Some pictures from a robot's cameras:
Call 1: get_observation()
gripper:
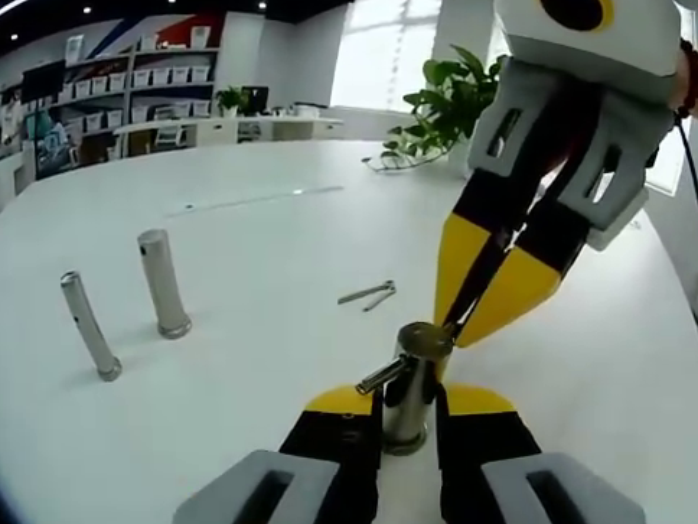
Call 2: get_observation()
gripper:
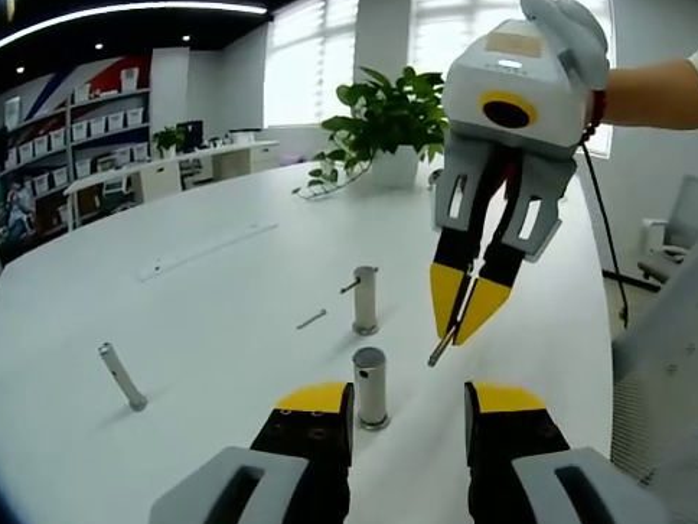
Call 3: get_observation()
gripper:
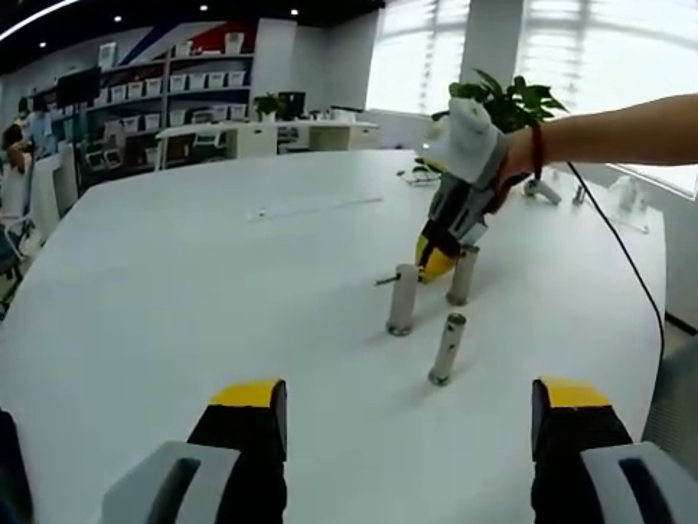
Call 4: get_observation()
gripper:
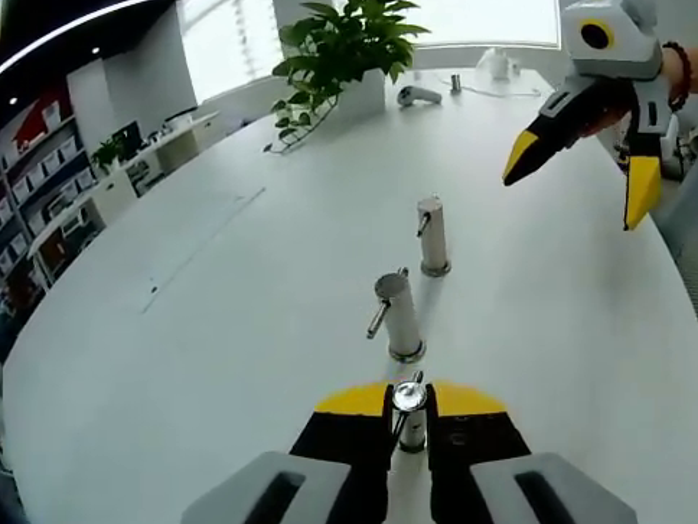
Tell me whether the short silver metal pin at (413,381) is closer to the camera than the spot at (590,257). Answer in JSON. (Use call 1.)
{"estimate": true}
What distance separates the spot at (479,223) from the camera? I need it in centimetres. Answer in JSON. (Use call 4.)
{"estimate_cm": 29}
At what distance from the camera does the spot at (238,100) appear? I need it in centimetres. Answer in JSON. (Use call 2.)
{"estimate_cm": 431}
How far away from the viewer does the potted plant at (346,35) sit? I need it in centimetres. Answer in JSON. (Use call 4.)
{"estimate_cm": 59}
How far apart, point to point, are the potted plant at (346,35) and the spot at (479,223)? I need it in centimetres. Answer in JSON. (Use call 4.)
{"estimate_cm": 61}
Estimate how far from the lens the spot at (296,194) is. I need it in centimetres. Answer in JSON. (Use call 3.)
{"estimate_cm": 64}
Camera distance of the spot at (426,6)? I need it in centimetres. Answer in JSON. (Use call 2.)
{"estimate_cm": 196}
